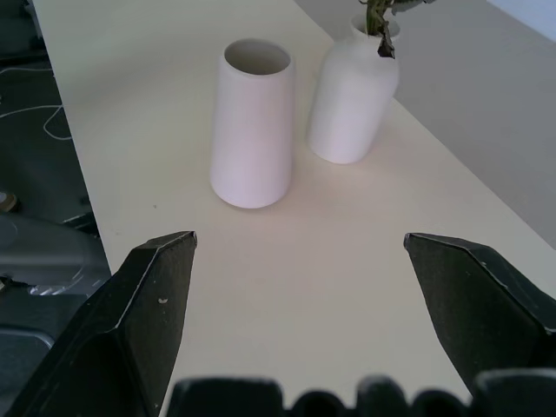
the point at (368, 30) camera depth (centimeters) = 29
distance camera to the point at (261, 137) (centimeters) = 28
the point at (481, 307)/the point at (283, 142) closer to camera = point at (481, 307)
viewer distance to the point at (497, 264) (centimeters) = 7
